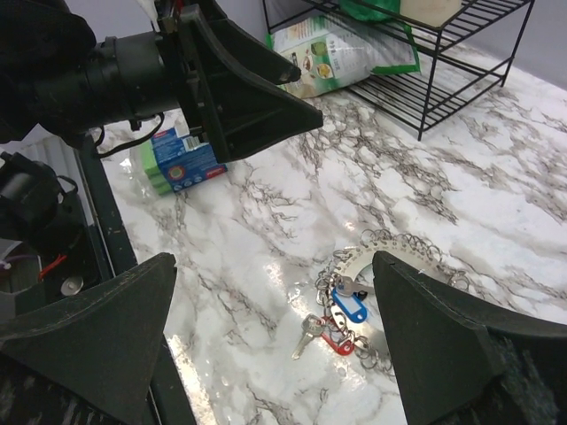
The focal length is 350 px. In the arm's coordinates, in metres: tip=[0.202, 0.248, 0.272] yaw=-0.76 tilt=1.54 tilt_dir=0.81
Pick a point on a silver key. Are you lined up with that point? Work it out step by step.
Silver key: at (314, 325)
Where the gripper would land if lowered straight down: (311, 391)
Gap right in the picture ~ 0.007 m
Gap up in the picture ~ 0.067 m
Picture right, in the arm's axes = (cos(yaw), sin(yaw)) = (cos(-0.76), sin(-0.76)) = (0.725, -0.689)
Picture up, in the arm's axes = (-sin(yaw), cos(yaw)) = (0.689, 0.725)
Move = gap right * picture right + gap up * picture up = 0.007 * (0.725, -0.689) + 0.067 * (0.689, 0.725) = (0.051, 0.044) m
Target = tip + move = (0.202, 0.248) + (0.051, 0.044) = (0.253, 0.292) m
Distance to move = sqrt(0.051**2 + 0.044**2) = 0.067 m
Lined up (within 0.02 m)? 0.067 >= 0.02, so no
